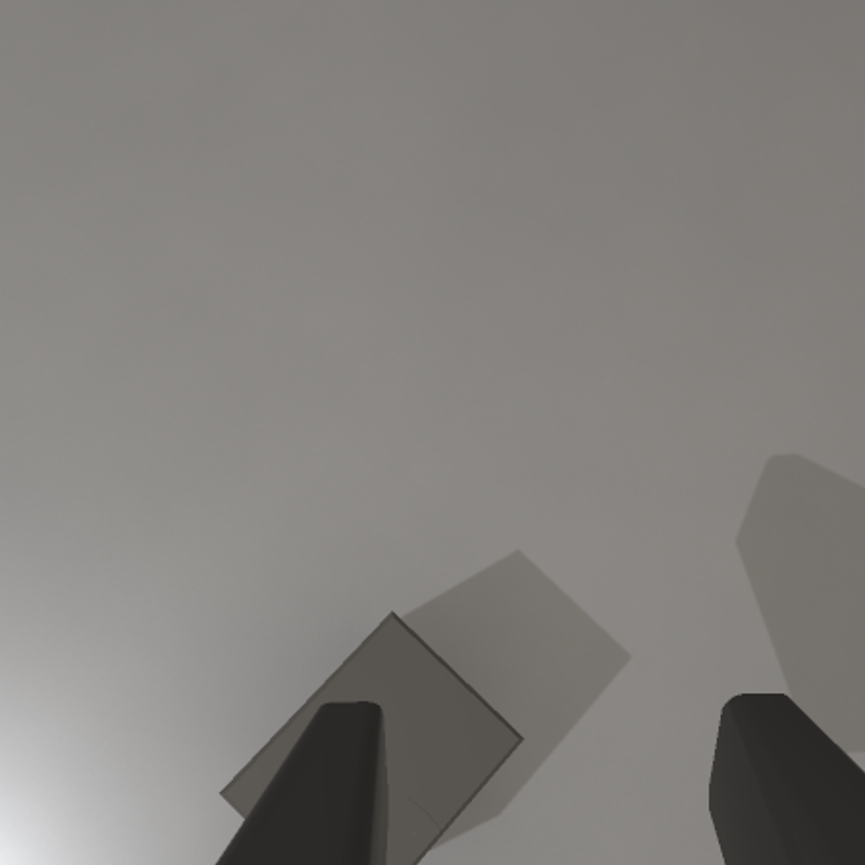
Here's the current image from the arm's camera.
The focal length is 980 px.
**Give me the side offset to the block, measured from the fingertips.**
Left 1.4 cm

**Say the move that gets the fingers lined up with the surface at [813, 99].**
Right 8.7 cm, up 2.7 cm

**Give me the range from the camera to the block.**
Approx. 16.1 cm

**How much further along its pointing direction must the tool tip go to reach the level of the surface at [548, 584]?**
Approx. 10.1 cm

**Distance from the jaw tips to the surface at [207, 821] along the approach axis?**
Approx. 6.4 cm

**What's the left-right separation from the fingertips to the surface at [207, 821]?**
Left 5.7 cm

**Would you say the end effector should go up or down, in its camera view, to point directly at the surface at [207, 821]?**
Down

